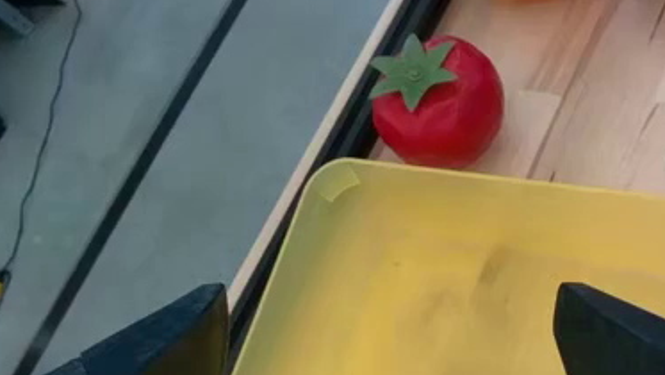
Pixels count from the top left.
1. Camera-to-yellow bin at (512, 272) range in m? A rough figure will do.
0.28 metres.
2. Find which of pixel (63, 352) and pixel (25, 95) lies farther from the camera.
Pixel (25, 95).
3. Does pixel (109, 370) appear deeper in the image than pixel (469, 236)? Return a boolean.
False
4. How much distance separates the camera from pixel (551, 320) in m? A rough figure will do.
0.26 metres.
